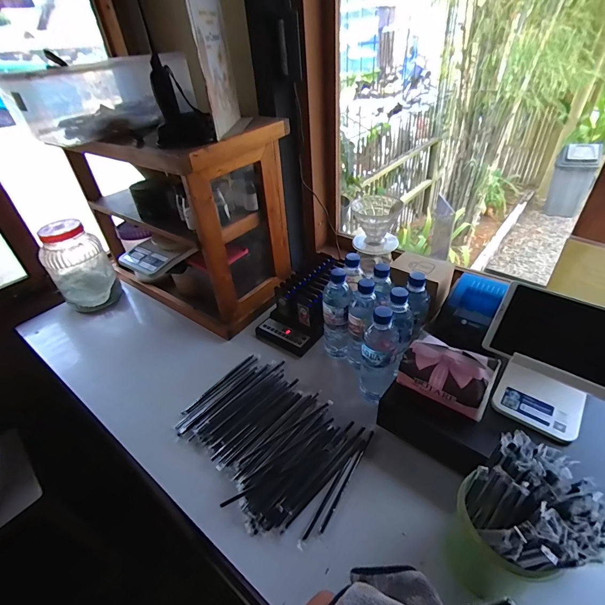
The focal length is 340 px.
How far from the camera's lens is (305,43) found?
0.742 m

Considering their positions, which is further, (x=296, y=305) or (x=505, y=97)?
(x=505, y=97)

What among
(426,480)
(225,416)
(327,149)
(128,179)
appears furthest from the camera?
(128,179)

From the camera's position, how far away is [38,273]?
1.001 meters

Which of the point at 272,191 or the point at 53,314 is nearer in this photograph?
the point at 272,191

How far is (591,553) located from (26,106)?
1.100 m

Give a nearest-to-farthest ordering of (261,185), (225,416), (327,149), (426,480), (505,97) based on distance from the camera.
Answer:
(426,480)
(225,416)
(261,185)
(327,149)
(505,97)

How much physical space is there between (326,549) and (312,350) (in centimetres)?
40.6

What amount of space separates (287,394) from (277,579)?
30.5cm

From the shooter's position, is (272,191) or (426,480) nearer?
(426,480)

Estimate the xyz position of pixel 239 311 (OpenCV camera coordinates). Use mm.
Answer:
(-164, 23, 884)

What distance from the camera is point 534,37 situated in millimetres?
1984

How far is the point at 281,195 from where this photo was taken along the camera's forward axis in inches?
34.56

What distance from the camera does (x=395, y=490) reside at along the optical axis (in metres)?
0.573

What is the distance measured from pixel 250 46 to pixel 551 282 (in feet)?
2.588

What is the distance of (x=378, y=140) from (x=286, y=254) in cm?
171.7

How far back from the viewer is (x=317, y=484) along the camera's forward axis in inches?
22.60

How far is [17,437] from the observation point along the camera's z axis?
0.962m

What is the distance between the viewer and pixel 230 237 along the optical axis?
2.692 ft

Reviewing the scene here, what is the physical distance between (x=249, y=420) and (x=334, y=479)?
19.5 cm

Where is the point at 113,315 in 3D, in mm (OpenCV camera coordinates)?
(-557, 39, 1009)

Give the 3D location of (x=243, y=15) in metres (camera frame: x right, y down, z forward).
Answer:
(-0.122, -0.599, 0.714)

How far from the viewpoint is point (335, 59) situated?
0.821 m
